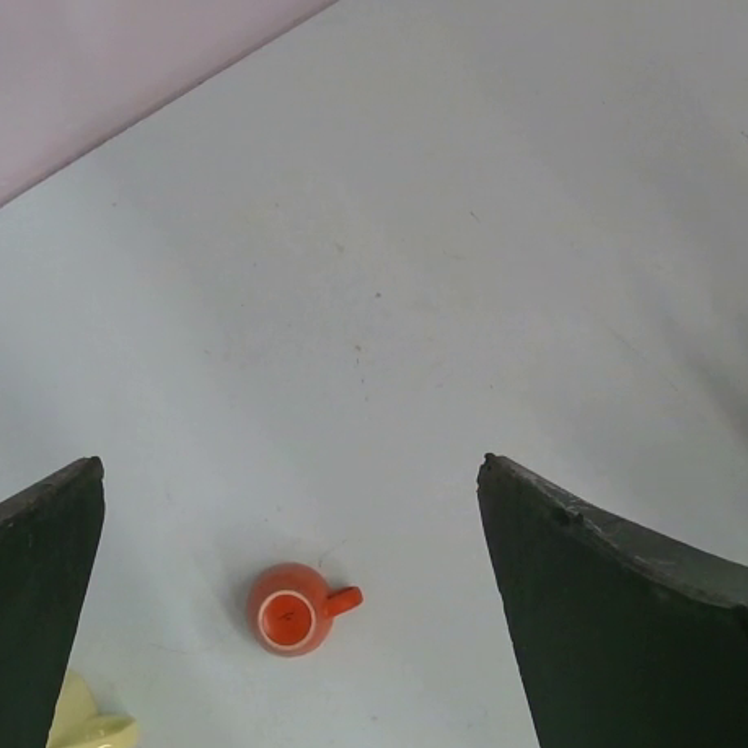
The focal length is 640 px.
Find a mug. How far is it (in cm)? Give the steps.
Pixel: (290, 607)
Opposite edges: (259, 640), (322, 578)
Size in pixels = sqrt((322 - 259)^2 + (640 - 578)^2) = 88 px
Actual size: about 6.3 cm
Depth = focal length * actual size / size in pixels = 640 * 6.3 / 88 = 45.8 cm
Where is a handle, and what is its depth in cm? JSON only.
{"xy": [346, 598], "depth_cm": 44.3}
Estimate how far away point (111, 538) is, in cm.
48.4
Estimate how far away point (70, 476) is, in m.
0.130
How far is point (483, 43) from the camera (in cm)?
54.6
